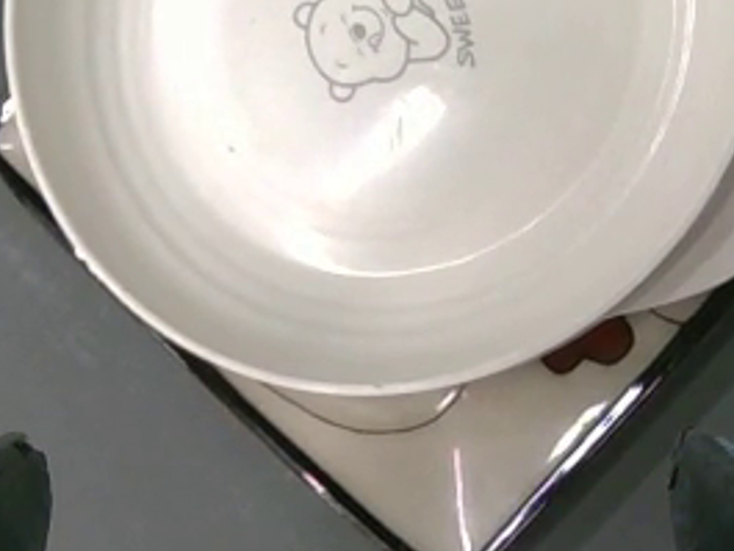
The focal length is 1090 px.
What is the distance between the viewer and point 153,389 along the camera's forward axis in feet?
1.128

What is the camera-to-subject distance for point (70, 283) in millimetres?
356

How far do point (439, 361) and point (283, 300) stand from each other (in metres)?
0.051

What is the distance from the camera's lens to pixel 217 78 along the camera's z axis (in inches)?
12.24

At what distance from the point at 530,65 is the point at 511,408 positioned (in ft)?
0.301

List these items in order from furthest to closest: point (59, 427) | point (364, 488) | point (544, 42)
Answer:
point (59, 427), point (364, 488), point (544, 42)

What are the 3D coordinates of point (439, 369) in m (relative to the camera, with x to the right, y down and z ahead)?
(0.018, 0.024, 0.272)

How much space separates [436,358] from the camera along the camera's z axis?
27.9cm

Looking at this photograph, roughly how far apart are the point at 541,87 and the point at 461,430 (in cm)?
9.5

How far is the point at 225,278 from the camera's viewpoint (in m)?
0.307

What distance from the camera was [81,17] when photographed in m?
0.312

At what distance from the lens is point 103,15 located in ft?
1.039

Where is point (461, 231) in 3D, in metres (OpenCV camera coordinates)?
(0.025, -0.012, 0.292)

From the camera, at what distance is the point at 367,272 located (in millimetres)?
300

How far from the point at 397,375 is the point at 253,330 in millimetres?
45

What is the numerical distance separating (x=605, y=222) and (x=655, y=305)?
0.024m

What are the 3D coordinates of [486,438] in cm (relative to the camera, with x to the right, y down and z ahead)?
(3.3, 4.5, 29.6)

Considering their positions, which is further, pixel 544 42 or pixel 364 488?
pixel 364 488

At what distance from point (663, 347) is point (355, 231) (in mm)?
88

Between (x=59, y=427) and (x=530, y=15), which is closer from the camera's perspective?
(x=530, y=15)

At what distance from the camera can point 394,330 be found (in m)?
0.293

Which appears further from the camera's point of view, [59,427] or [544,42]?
[59,427]

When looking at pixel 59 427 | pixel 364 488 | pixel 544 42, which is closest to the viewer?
pixel 544 42
